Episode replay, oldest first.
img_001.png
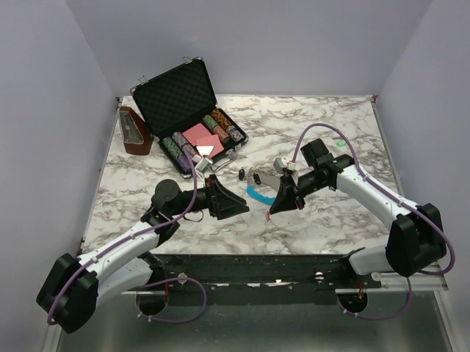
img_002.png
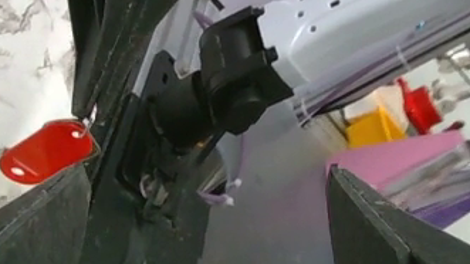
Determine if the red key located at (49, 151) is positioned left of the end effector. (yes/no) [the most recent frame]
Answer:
yes
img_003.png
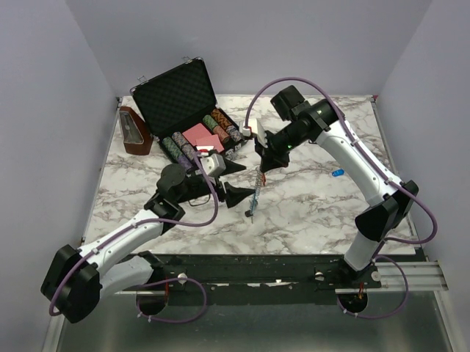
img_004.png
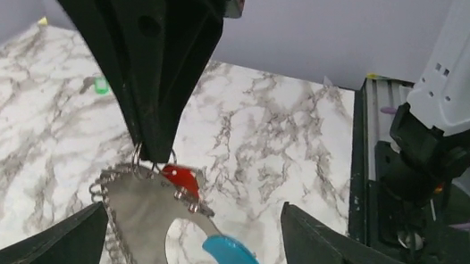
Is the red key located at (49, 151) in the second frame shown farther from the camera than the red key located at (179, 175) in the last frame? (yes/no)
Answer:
yes
